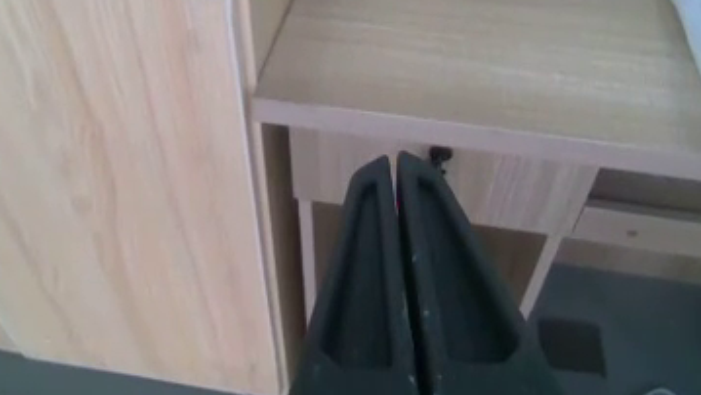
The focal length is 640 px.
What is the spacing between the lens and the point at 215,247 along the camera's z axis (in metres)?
0.681

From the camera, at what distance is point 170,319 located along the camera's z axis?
801 mm

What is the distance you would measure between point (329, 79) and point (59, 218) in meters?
0.344

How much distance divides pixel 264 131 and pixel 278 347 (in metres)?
0.363

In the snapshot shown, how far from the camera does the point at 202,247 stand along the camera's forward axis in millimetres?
683

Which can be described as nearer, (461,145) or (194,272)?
(461,145)

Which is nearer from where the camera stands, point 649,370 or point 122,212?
point 122,212

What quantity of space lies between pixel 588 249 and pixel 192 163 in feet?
2.680

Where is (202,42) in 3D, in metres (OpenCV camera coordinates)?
(-0.116, -0.121, 0.494)

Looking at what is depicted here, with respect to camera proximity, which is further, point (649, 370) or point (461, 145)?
point (649, 370)

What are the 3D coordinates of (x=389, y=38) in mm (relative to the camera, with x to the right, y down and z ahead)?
(36, -147, 592)

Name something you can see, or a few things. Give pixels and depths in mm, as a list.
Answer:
- cabinet (77, 153): 599 mm

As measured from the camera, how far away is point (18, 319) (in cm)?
85.4

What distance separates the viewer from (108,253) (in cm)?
71.3

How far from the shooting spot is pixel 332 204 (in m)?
0.685

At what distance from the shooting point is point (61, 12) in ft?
1.598

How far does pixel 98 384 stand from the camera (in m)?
1.016

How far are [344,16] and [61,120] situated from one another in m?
0.280
